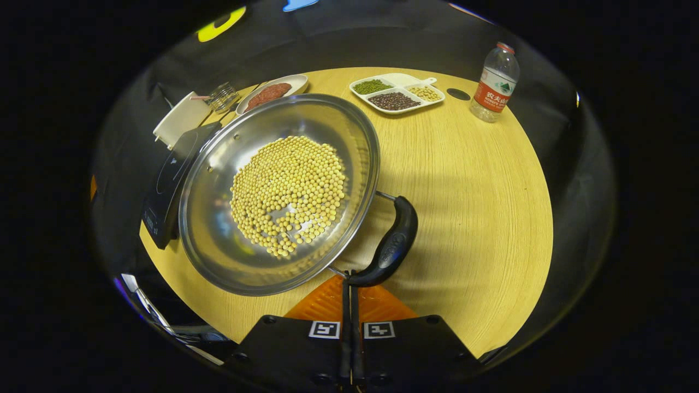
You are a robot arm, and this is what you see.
In the real scene, the spot at pixel 348,98 and the steel pot at pixel 218,229 are separated by 13.7 inches, point to point.
Comparing the steel pot at pixel 218,229 and the spot at pixel 348,98, the more distant object is the spot at pixel 348,98.
The distance from the camera to the spot at pixel 292,183 is 8.3 inches.
The range from the camera to the spot at pixel 388,154 is 8.7 inches.
From the camera's viewpoint, the farther of the spot at pixel 457,286 and the spot at pixel 251,220 is the spot at pixel 251,220.
Comparing the spot at pixel 232,207 and the spot at pixel 449,319, the more distant object is the spot at pixel 232,207.
A string stretched from the spot at pixel 251,220 to the spot at pixel 292,183 would measure 3.1 inches.
